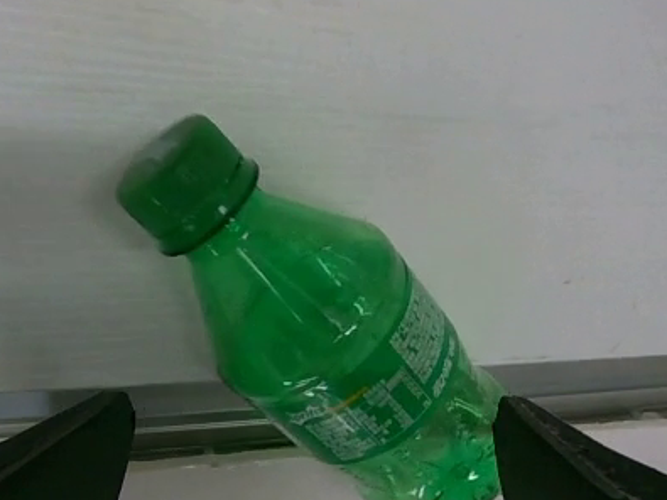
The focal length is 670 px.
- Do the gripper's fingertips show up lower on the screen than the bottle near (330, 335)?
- yes
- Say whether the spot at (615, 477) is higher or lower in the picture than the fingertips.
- lower
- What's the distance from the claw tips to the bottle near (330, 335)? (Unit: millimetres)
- 23 mm
